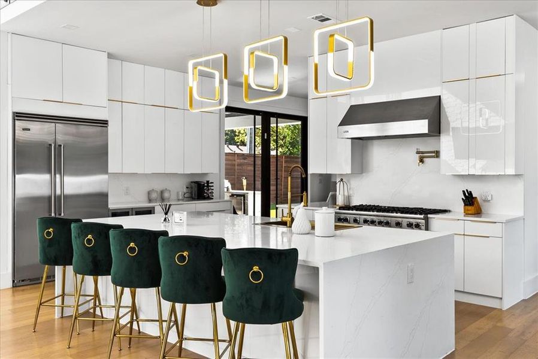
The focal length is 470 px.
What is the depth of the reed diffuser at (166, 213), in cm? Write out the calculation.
Opposite edges: (165, 202), (164, 223)
True size ~ 18.3 cm
Size in pixels = sqrt((165 - 164)**2 + (223 - 202)**2) = 21 px
Distance = focal length * true size / size in pixels = 470 * 18.3 / 21 = 409.6 cm
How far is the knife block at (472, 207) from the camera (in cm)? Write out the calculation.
Opposite edges: (474, 196), (474, 215)
True size ~ 19.9 cm
Size in pixels = 215 - 196 = 19 px
Distance = focal length * true size / size in pixels = 470 * 19.9 / 19 = 492.3 cm
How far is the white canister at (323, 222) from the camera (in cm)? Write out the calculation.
Opposite edges: (324, 207), (324, 237)
True size ~ 20.5 cm
Size in pixels = 237 - 207 = 30 px
Distance = focal length * true size / size in pixels = 470 * 20.5 / 30 = 321.2 cm
